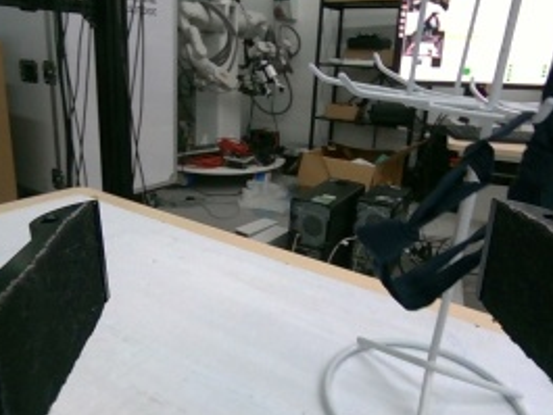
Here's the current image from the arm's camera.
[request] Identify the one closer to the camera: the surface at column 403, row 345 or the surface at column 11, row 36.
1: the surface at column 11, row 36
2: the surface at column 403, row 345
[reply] 2
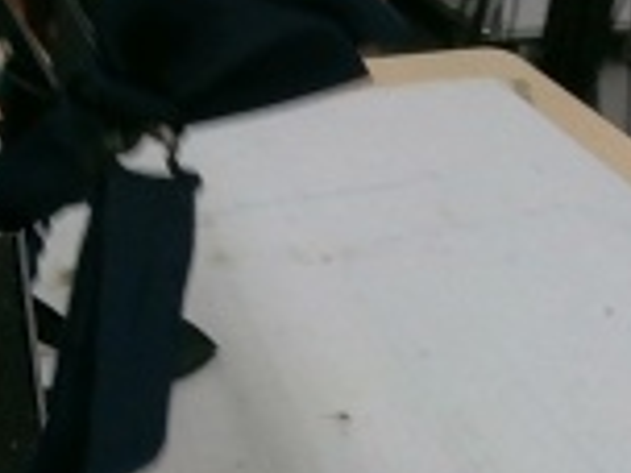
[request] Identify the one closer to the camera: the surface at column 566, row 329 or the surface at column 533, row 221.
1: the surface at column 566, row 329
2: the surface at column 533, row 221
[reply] 1
